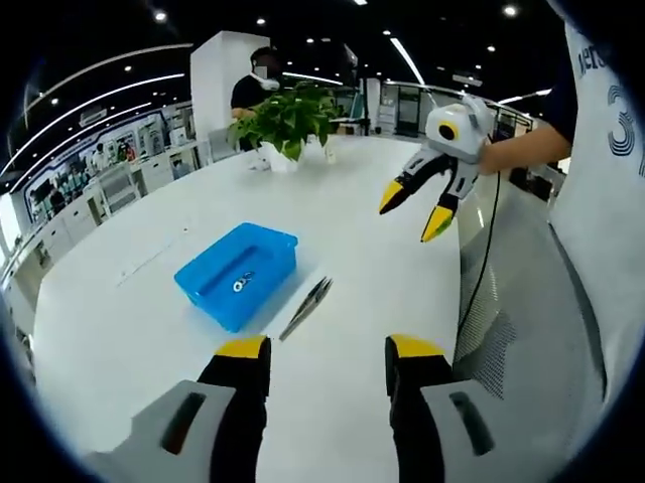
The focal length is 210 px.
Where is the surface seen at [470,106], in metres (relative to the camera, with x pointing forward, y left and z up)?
(0.182, -0.185, 0.175)

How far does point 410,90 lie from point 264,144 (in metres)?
6.347

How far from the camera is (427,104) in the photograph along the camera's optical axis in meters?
4.776

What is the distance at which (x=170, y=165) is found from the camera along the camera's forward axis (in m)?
2.005

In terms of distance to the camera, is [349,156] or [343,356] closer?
[343,356]

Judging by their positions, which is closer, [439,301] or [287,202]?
[439,301]

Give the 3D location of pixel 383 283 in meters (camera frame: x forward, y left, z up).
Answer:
(0.315, -0.089, -0.063)

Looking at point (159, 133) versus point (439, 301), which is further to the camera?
point (159, 133)

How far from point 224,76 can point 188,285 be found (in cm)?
333.5

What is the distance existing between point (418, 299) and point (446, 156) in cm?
21.1

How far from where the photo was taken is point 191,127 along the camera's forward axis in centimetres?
307.8

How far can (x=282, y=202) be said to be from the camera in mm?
553

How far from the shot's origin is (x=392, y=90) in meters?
4.873

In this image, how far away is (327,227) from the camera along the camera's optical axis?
1.465 feet

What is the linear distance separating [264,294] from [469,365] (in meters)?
0.304

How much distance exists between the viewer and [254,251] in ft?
1.245

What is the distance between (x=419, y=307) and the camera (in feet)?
0.895
